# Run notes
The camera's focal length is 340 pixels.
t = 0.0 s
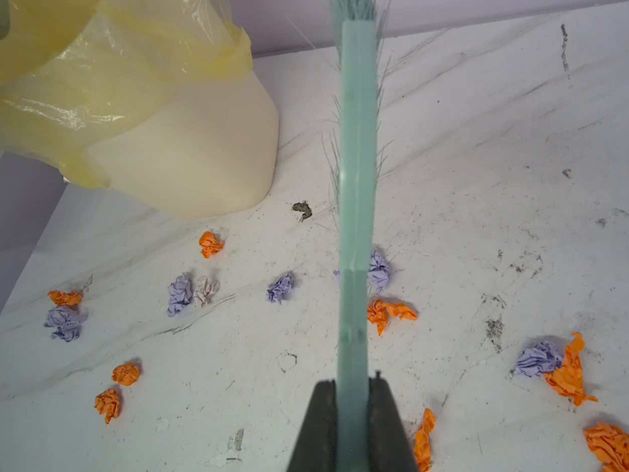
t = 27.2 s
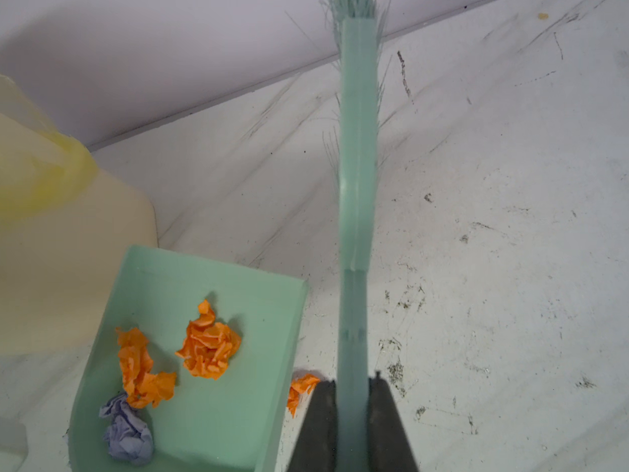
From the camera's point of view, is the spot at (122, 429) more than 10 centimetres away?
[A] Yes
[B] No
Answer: [A] Yes
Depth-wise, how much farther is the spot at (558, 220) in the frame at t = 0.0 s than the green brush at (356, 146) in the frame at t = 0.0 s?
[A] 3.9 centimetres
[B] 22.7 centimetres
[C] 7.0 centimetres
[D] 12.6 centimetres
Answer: [B] 22.7 centimetres
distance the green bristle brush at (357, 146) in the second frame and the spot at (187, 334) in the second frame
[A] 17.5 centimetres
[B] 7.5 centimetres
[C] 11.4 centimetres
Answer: [A] 17.5 centimetres
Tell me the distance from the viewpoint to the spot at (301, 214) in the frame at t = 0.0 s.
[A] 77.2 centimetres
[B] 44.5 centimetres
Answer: [B] 44.5 centimetres
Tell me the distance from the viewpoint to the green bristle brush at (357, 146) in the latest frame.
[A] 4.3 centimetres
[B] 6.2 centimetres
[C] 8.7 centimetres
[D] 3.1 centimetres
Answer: [C] 8.7 centimetres
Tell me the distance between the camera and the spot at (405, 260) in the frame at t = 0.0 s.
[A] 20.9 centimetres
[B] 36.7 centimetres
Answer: [B] 36.7 centimetres
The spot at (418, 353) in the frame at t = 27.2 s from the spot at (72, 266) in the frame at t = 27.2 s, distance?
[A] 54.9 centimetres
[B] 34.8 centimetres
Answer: [B] 34.8 centimetres
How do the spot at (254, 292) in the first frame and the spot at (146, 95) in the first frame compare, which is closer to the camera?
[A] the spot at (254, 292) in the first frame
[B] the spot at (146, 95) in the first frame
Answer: [B] the spot at (146, 95) in the first frame
